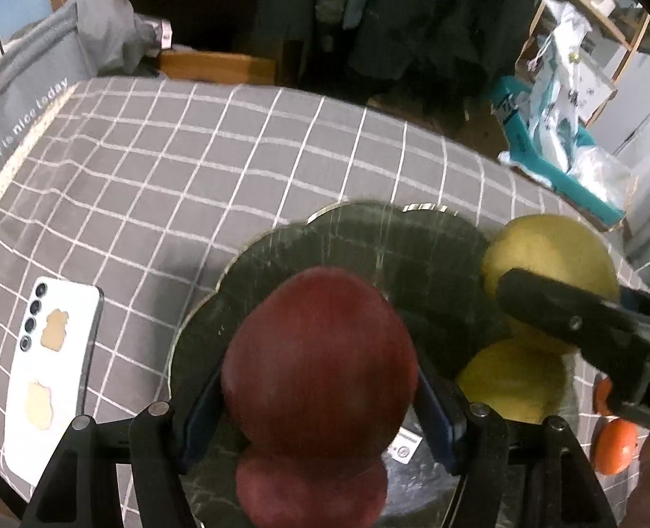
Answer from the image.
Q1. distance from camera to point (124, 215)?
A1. I'd estimate 189 mm.

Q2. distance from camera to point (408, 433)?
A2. I'd estimate 156 mm.

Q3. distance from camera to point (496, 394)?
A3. I'd estimate 113 mm.

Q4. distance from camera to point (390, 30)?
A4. I'd estimate 313 mm.

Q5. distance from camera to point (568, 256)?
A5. I'd estimate 81 mm.

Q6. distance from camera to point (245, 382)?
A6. I'd estimate 71 mm.

